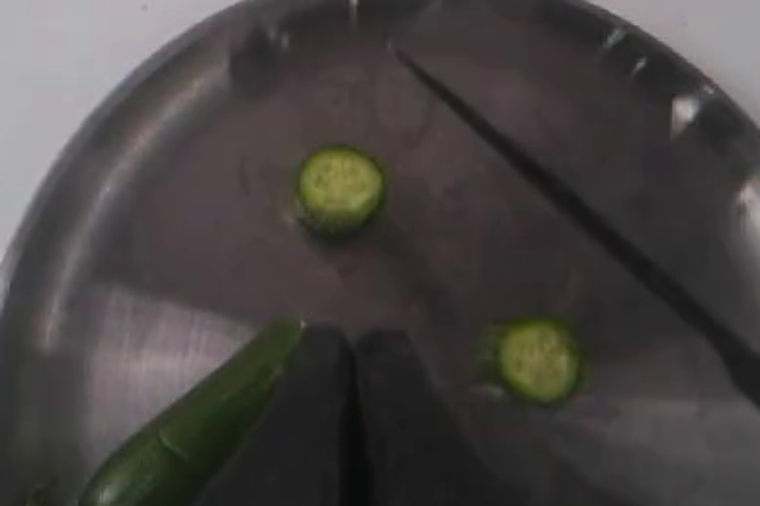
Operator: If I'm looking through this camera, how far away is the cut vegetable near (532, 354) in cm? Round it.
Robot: Approximately 28 cm.
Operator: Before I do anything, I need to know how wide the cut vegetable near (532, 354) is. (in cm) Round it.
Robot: Approximately 3 cm.
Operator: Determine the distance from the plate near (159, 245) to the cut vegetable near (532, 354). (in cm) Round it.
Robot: Approximately 11 cm.
